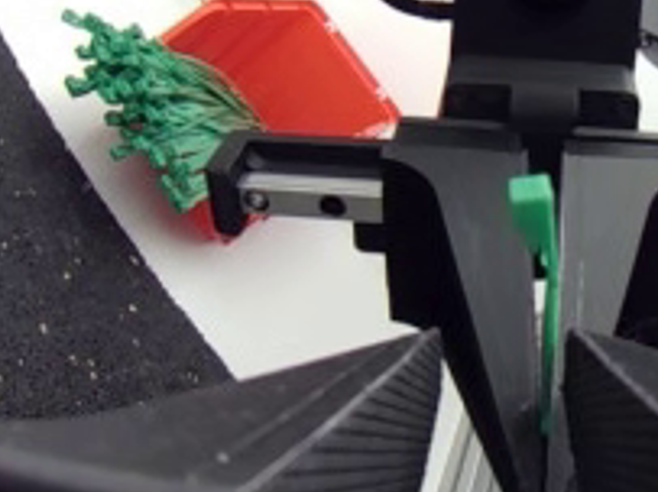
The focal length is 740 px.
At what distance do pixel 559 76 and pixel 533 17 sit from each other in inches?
0.61

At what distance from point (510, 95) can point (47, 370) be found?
28.9 centimetres

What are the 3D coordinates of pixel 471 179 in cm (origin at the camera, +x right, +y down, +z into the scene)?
(2.9, -1.3, 14.6)

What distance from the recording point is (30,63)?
0.490 m

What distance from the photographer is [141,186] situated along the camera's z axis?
52.5 cm

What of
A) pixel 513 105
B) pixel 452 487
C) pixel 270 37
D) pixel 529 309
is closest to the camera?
pixel 529 309

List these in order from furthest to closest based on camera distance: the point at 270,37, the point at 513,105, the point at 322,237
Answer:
the point at 322,237 → the point at 270,37 → the point at 513,105

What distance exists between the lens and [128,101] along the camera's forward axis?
417mm

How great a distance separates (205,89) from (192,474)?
50.7cm

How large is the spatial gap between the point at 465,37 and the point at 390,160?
42mm

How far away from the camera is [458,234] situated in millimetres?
139

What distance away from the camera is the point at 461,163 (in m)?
0.150

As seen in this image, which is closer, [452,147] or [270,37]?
[452,147]

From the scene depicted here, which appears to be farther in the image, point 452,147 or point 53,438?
point 452,147

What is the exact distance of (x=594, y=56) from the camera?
0.542 feet

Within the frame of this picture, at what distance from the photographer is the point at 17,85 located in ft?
1.488

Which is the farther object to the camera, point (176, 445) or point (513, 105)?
point (513, 105)

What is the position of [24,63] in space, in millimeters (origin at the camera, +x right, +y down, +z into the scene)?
(-224, -121, 487)

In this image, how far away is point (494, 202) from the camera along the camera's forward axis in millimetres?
142

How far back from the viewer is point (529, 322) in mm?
124

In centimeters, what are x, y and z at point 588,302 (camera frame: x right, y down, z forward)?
(4.5, 1.1, 12.5)

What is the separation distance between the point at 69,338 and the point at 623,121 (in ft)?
1.034

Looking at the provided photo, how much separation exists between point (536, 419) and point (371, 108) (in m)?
0.572
